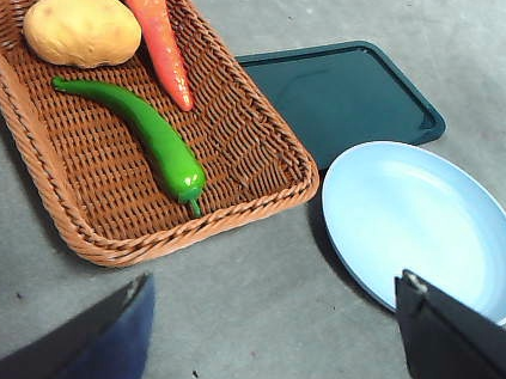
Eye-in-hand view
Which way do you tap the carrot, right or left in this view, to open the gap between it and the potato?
right
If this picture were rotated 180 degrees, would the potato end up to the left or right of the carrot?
right
